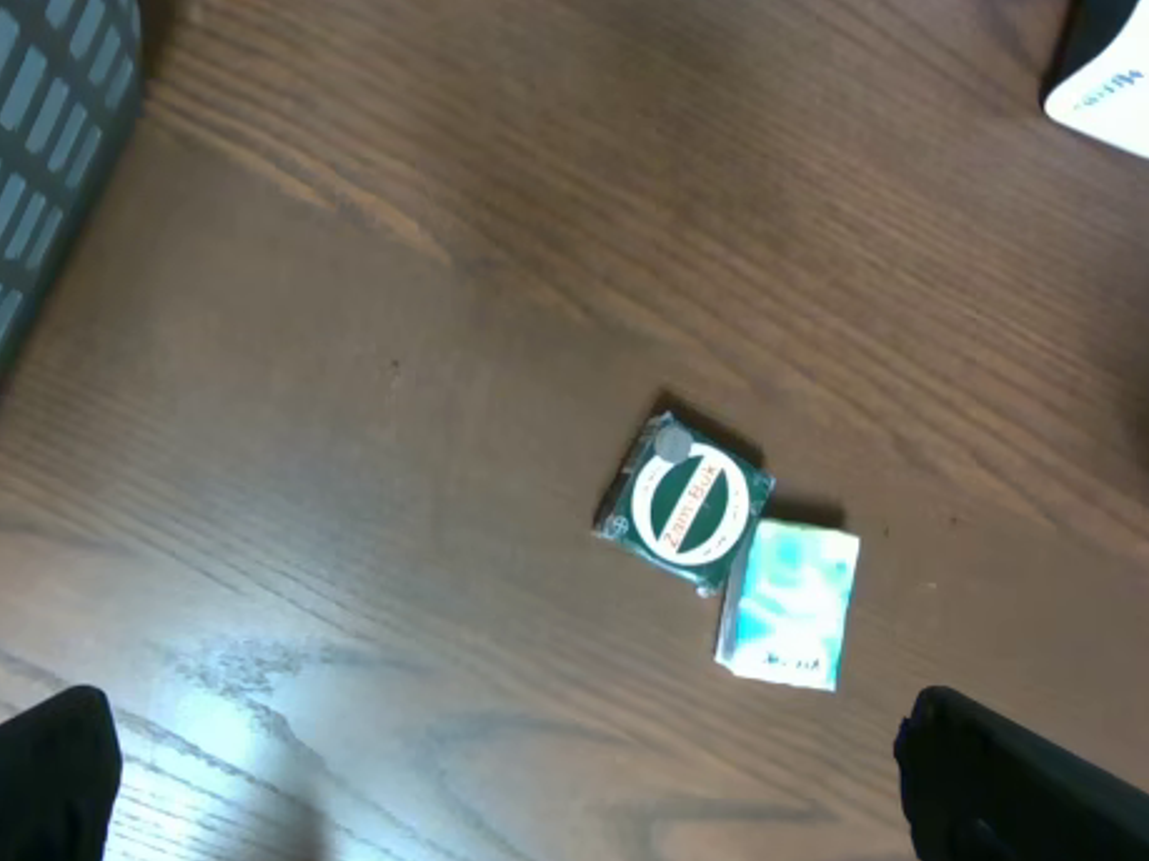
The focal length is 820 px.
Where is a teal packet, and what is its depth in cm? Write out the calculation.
Pixel: (782, 631)
Edge pixels: (774, 682), (799, 527)
Apparent size = √((799 - 774)² + (682 - 527)²) = 157 px
Actual size ≈ 7.3 cm
Distance from the camera = focal length · actual size / apparent size = 820 · 7.3 / 157 = 38.1 cm
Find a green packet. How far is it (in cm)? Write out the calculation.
Pixel: (682, 506)
Edge pixels: (625, 468), (744, 537)
Apparent size = √((744 - 625)² + (537 - 468)²) = 138 px
Actual size ≈ 6.5 cm
Distance from the camera = focal length · actual size / apparent size = 820 · 6.5 / 138 = 38.6 cm
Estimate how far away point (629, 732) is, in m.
0.398
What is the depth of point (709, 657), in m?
0.403
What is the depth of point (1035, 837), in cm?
7.0
